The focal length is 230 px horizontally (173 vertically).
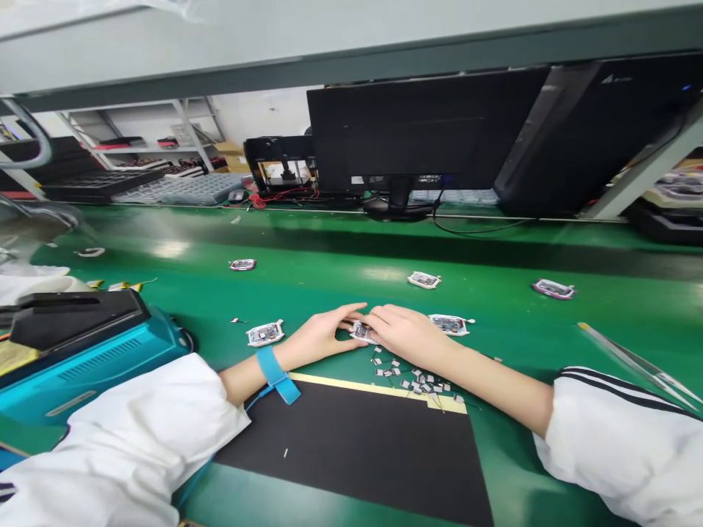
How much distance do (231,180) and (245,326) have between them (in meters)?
0.84

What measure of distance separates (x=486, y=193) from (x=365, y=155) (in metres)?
0.40

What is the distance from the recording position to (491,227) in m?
0.61

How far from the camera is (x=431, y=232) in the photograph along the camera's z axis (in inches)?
25.70

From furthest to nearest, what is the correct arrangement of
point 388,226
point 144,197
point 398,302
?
point 144,197 → point 388,226 → point 398,302

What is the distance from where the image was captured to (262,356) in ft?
0.83

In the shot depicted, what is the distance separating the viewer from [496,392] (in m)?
0.22

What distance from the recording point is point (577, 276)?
0.46m

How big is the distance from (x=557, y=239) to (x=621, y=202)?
0.462 ft

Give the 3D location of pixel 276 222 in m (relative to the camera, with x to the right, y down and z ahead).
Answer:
(-0.301, -0.217, 0.885)

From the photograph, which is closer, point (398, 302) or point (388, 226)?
point (398, 302)

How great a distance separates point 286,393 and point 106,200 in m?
1.15

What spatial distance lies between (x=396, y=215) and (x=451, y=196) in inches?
7.03

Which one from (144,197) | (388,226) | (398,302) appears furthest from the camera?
(144,197)

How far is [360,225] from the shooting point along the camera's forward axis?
710 millimetres

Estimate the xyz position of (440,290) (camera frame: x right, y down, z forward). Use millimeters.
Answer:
(154, 63, 409)

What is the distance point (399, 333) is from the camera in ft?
0.84

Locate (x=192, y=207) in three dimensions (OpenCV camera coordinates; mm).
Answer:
(-569, -264, 771)

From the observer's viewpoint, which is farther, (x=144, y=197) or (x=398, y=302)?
(x=144, y=197)

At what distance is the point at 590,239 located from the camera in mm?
626

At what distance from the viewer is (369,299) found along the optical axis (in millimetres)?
387

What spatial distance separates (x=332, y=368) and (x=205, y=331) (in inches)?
8.13
